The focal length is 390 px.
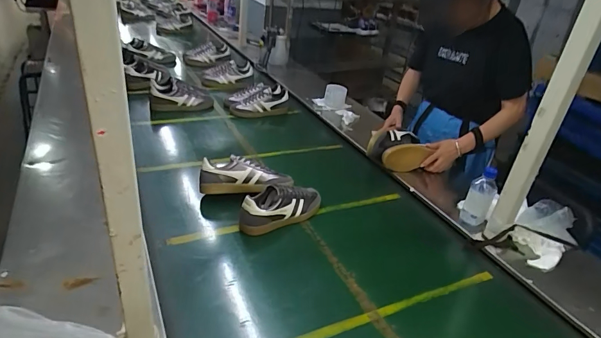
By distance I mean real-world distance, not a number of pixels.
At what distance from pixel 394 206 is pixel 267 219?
427mm

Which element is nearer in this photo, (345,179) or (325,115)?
(345,179)

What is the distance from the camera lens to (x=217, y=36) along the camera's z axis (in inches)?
104.19

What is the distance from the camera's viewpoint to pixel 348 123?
1.709 meters

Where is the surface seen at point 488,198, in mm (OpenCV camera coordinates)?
(529, 82, 1095)

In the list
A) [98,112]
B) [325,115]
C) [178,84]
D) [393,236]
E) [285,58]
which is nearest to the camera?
[98,112]

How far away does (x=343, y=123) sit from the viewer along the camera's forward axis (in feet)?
5.574

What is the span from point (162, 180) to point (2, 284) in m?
0.466

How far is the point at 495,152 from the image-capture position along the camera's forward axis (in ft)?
4.830

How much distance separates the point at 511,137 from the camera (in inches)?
56.63

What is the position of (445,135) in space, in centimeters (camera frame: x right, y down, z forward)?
(56.3, -13.1, 151.4)

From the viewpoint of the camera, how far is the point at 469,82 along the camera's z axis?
5.049 ft

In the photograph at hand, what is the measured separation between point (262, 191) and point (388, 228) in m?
0.371

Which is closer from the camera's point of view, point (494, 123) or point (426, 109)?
point (494, 123)

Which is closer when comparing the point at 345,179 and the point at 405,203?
the point at 405,203

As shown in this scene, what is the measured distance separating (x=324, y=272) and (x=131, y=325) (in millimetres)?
444

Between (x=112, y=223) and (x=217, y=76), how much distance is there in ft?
4.982

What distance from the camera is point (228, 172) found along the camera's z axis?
107.0 cm

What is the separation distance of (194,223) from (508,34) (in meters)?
1.254

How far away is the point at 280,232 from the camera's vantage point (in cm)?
101.4

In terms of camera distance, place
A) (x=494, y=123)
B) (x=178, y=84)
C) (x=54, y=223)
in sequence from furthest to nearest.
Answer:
(x=178, y=84)
(x=494, y=123)
(x=54, y=223)

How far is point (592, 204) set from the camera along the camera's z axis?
1835mm

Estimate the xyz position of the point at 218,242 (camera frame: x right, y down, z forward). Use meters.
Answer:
(-0.200, 0.180, 0.952)
